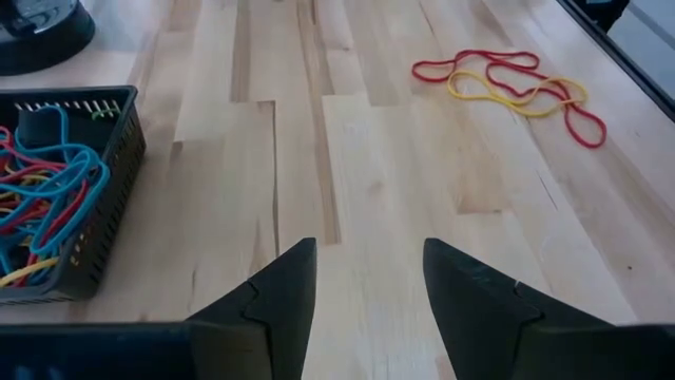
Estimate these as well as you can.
(1) what sideways move puts the gripper in line with the black desk lamp at pixel (47, 26), in centimetres?
Solution: left 30.0 cm
(2) In the gripper's camera frame: up or down to point at the black desk lamp at pixel (47, 26)?
Solution: up
(3) In gripper-forward terms, how far away is the black desk lamp at pixel (47, 26) from the tips, in centimetres?
Solution: about 27.2 cm
